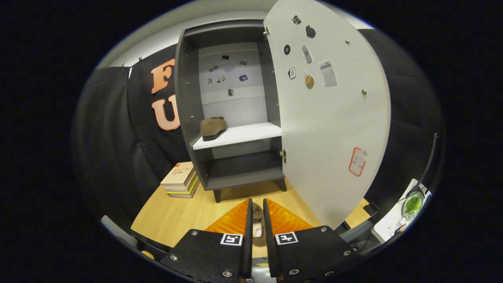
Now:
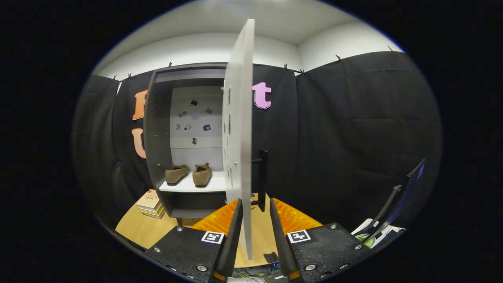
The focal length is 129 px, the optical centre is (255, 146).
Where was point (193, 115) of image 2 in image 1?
[226, 68]
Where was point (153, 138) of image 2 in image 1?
[181, 86]
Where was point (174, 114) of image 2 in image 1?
[204, 71]
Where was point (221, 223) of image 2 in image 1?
on the gripper
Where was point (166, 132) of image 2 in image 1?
[195, 86]
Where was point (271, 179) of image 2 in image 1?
hidden
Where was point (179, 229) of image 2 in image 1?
on the gripper
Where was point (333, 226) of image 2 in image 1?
on the gripper
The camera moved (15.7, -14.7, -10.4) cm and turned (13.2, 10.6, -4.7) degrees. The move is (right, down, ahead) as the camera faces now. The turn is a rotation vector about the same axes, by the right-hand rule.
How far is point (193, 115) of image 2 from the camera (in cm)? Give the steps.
Same point in image 1: (226, 68)
Lens distortion: too large to triangulate
Depth ≈ 72.3 cm
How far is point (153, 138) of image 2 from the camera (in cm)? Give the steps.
Same point in image 1: (181, 86)
Lens distortion: too large to triangulate
Depth ≈ 46.6 cm
